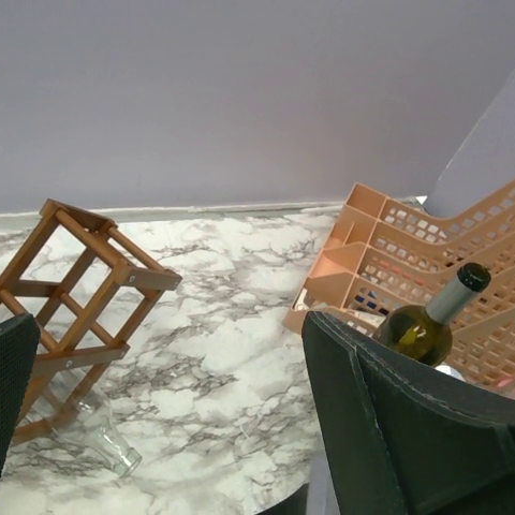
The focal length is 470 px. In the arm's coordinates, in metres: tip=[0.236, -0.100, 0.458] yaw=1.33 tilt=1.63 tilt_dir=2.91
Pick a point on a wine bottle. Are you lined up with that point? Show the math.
Wine bottle: pixel (413, 332)
Where the gripper would land if it went straight down: below the picture
Offset right in the picture ≈ 0.296 m
Offset up in the picture ≈ 0.199 m
Picture right, in the arm's axes = (cos(yaw), sin(yaw)) = (cos(1.33), sin(1.33)) = (0.238, 0.971)
Picture up, in the arm's axes = (-sin(yaw), cos(yaw)) = (-0.971, 0.238)
Move = offset right · picture right + offset up · picture up = 0.296 · (0.238, 0.971) + 0.199 · (-0.971, 0.238) = (-0.123, 0.335) m
Goal = tip + move = (0.236, -0.100) + (-0.123, 0.335) = (0.113, 0.235) m
Distance to move = √((-0.123)² + 0.335²) = 0.357 m
Lined up (within 0.02 m)? 0.357 ≥ 0.02, so no
